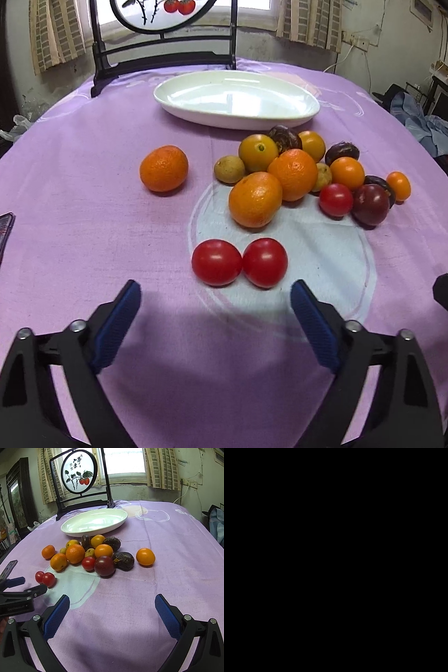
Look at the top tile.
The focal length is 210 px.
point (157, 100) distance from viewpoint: 23.3 centimetres.
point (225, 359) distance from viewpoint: 10.6 centimetres.
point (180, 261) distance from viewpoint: 14.4 centimetres.
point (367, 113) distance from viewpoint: 34.2 centimetres.
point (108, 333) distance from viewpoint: 6.7 centimetres.
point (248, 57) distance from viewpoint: 86.5 centimetres.
